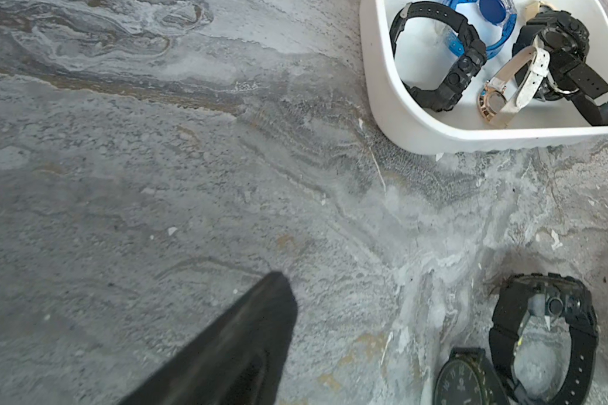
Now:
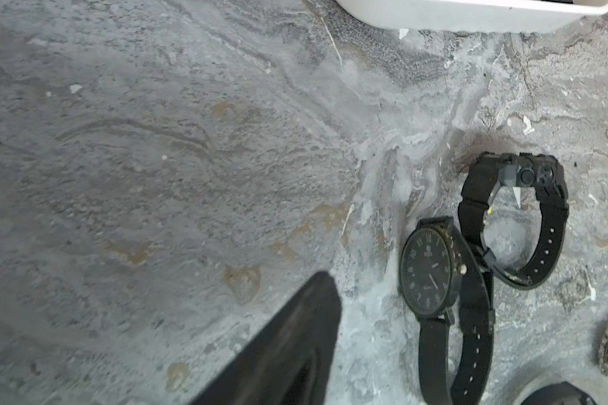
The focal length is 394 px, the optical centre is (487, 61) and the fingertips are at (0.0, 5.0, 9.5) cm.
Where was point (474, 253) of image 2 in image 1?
[505, 386]
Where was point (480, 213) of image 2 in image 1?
[510, 345]
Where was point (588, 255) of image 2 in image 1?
out of view
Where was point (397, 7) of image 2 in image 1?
[436, 141]
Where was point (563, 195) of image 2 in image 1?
[592, 321]
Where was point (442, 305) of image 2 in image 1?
out of view
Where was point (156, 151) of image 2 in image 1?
[229, 286]
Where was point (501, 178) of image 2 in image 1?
[530, 308]
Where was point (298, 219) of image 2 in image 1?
[343, 349]
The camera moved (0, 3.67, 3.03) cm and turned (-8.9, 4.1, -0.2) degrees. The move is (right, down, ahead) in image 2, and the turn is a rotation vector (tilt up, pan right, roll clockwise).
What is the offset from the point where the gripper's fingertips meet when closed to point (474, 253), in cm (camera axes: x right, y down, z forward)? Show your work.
In image 1: (505, 386)
Lens distortion: small, but non-square pixels can throw off triangulation
Depth: about 21.8 cm
Right of the camera: about -0.7 cm
Down from the camera: about 9.9 cm
Offset = (right, down, depth) - fingertips = (-0.7, 9.9, 21.8) - (0.0, 5.0, 9.5) = (-0.7, 4.9, 12.3) cm
If I closed now, would that point be between the fingertips? no
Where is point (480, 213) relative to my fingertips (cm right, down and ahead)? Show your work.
In image 1: (510, 345)
Lens distortion: small, but non-square pixels can throw off triangulation
Depth: about 21.8 cm
Right of the camera: about -0.3 cm
Down from the camera: about 7.9 cm
Offset = (right, down, depth) - fingertips = (-0.3, 7.9, 21.8) - (0.0, 5.0, 9.5) = (-0.3, 2.9, 12.3) cm
If I closed now, would that point be between the fingertips? no
